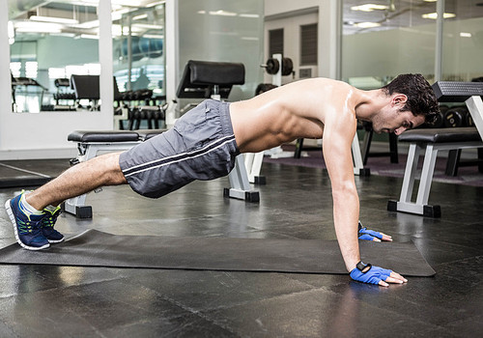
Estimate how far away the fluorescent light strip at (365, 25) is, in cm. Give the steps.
Endpoints: (354, 26), (379, 23)
Real size: about 34.8 cm
Size in pixels = sqrt((379 - 354)^2 + (26 - 23)^2) = 25 px
Focal length: about 560 px
Depth = focal length * real size / size in pixels = 560 * 34.8 / 25 = 779.5 cm
